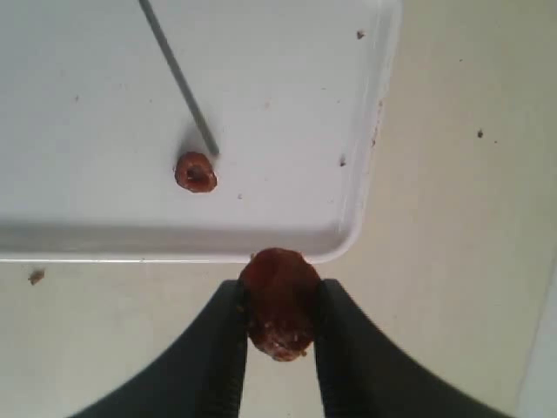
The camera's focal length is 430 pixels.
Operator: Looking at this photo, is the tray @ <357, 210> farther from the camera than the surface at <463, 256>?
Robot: No
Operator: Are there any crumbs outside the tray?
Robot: Yes, a few dark crumbs lie on the surface outside it.
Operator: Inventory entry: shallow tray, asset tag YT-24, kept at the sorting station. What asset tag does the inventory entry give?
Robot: Asset tag YT-24
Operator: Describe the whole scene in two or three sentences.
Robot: A dark gripper holds a reddish-brown lump near the edge of a white tray on a beige surface. Inside the tray are a thin grey stick and a small reddish-brown piece with a hollow in its middle. Dark crumbs are scattered on the tray and the surface around it.
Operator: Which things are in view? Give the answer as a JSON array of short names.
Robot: ["white tray", "thin grey stick", "small reddish-brown ring-shaped object", "reddish-brown lump", "black gripper fingers", "dark crumbs", "beige surface"]
